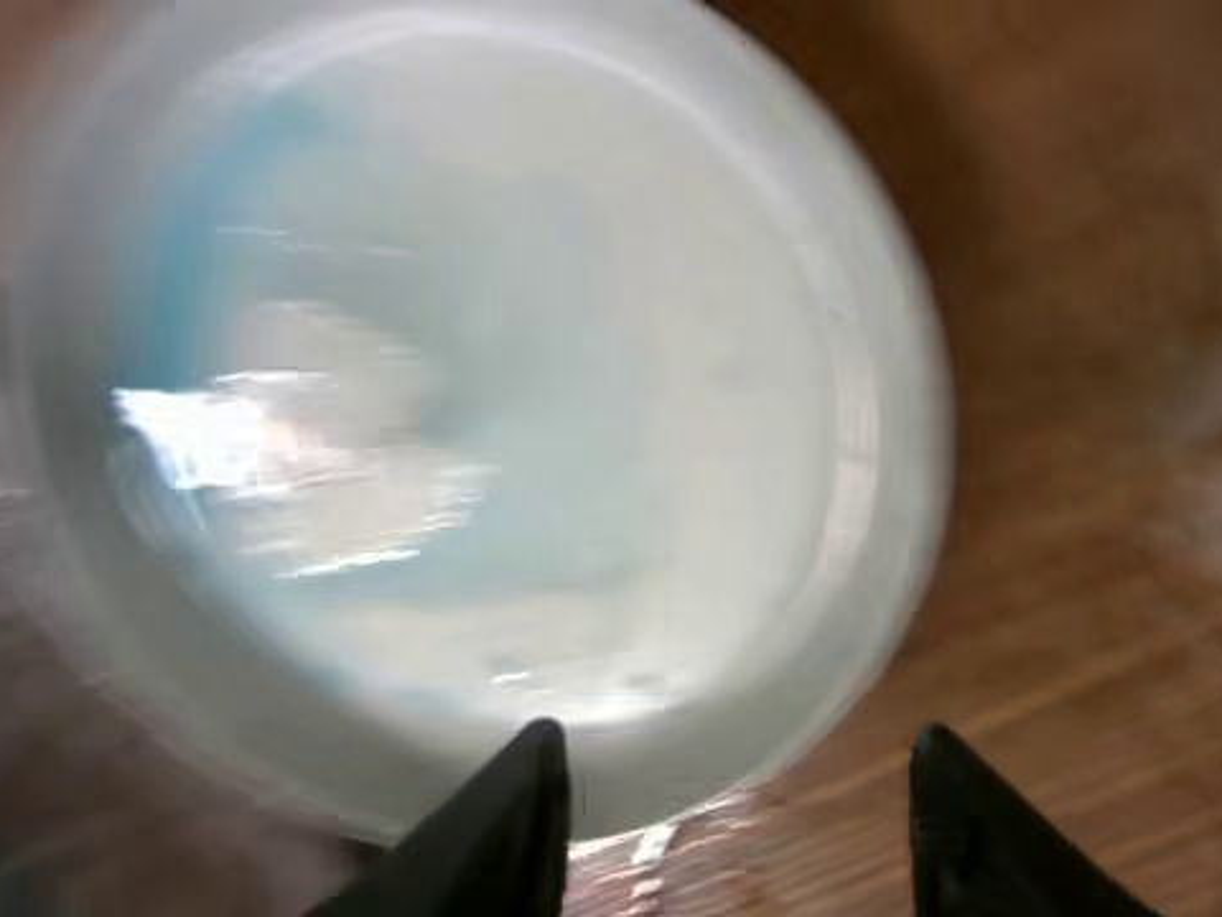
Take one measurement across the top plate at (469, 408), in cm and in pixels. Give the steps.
Physical size ~ 21.2 cm
Edges: (24, 421), (948, 421)
Size in the image = 948 - 24 = 924 px
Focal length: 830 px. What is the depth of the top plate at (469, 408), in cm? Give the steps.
Depth = focal length * physical size / size in the image = 830 * 21.2 / 924 = 19.0 cm
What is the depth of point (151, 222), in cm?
18.1
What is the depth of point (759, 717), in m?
0.189
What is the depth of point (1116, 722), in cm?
19.8
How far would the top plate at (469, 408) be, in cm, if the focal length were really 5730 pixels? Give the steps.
Depth = focal length * physical size / size in the image = 5730 * 21.2 / 924 = 131.5 cm
